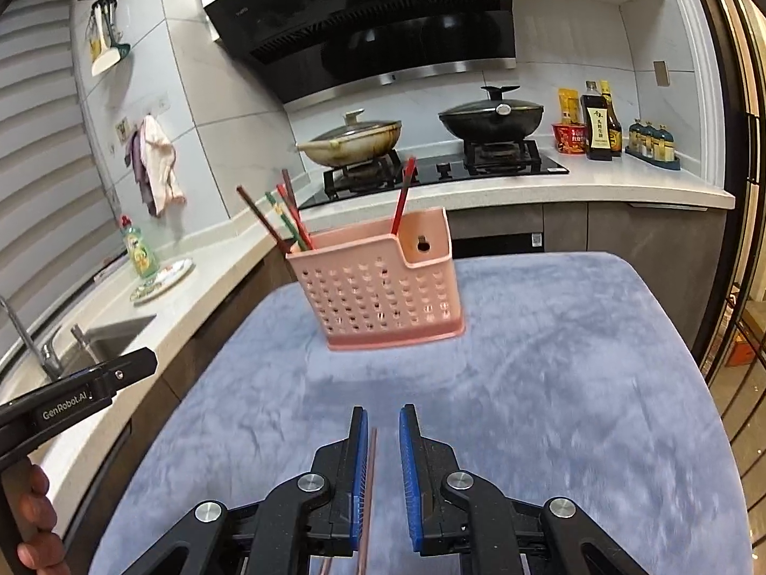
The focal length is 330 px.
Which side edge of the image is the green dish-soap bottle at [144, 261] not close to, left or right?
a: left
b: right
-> b: right
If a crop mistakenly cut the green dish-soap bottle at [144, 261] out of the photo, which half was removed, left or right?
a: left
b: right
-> a: left
